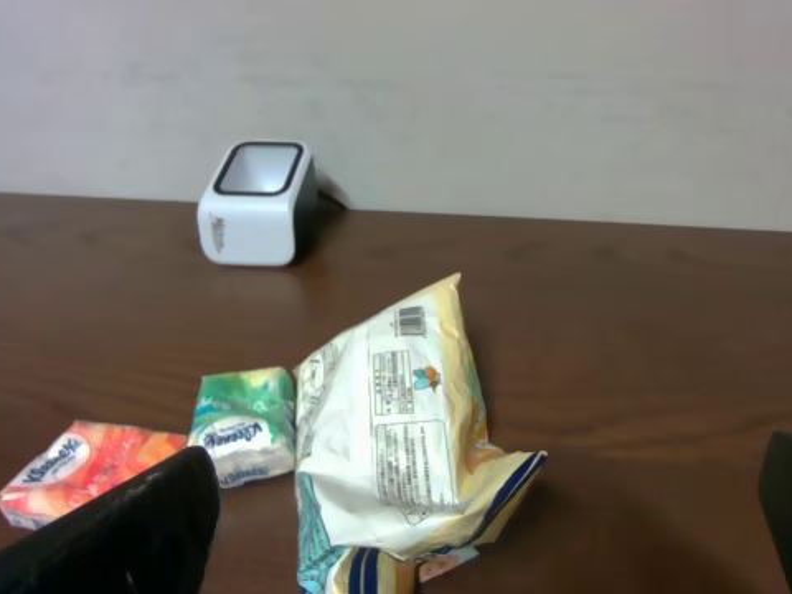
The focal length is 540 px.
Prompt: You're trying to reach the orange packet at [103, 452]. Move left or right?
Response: left

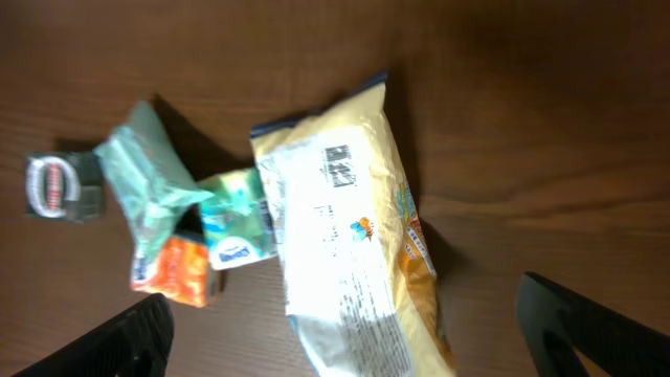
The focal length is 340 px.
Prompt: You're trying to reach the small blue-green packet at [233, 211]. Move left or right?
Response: left

